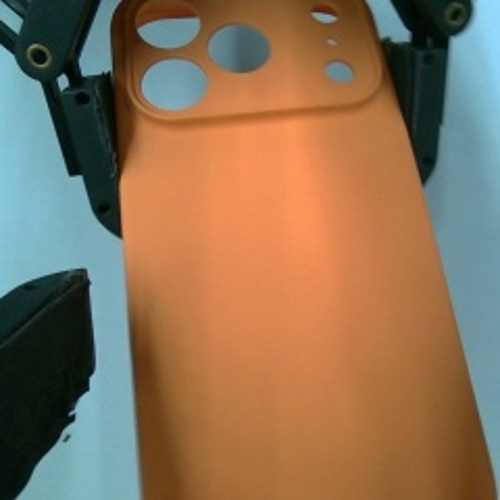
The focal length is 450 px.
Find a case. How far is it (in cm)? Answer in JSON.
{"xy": [286, 282], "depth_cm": 11.5}
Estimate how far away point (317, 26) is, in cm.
13.4
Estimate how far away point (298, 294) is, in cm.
11.4
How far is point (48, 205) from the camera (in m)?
0.19
